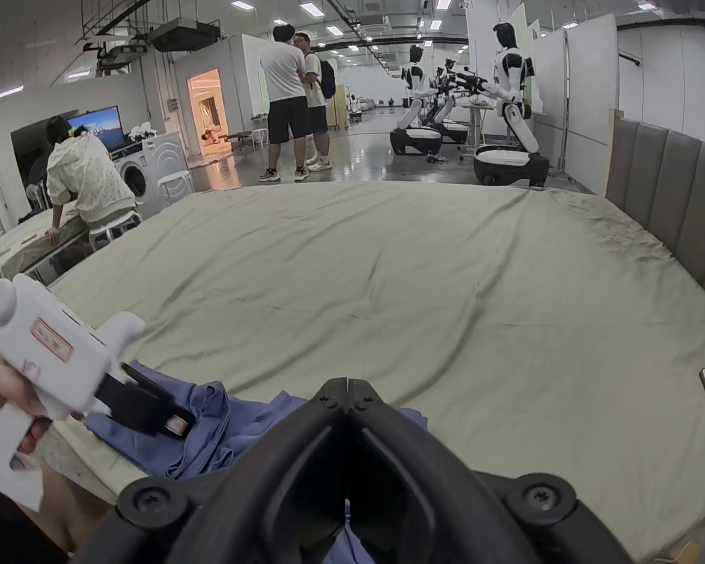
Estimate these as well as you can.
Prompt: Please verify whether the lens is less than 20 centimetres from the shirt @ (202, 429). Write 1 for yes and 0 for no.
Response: 0

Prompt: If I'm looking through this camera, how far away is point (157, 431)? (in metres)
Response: 0.216 metres

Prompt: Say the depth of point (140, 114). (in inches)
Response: 202.5 inches

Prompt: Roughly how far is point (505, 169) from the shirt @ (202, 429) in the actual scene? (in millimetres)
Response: 2677 millimetres

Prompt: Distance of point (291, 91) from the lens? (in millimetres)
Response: 2390 millimetres

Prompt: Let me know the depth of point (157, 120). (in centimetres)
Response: 557.0 centimetres

